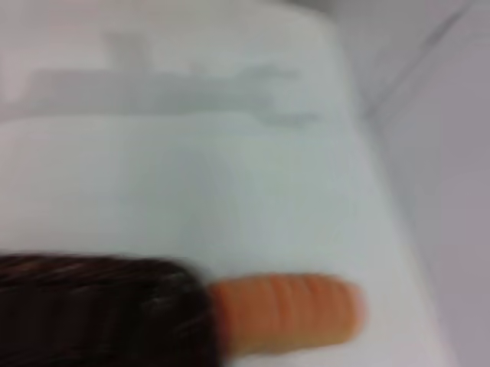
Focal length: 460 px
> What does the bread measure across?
59mm
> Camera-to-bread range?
351mm
